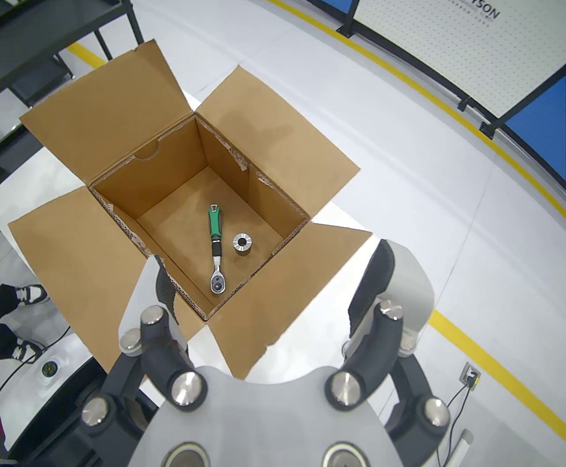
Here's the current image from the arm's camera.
(1) Which sits closer to the camera, point (321, 68) or the open cardboard box @ (172, 177), in this frame?
Solution: open cardboard box @ (172, 177)
(2) Which sits closer to the camera, the metal socket @ (242, 243) or point (462, 300), in this frame?
Solution: metal socket @ (242, 243)
(3) Which sits closer to the camera, point (370, 213) or the green-handled wrench @ (216, 246), in this frame?
Solution: green-handled wrench @ (216, 246)
(4) Which sits closer to the camera, point (149, 296) or point (391, 431), in this frame?
Solution: point (391, 431)
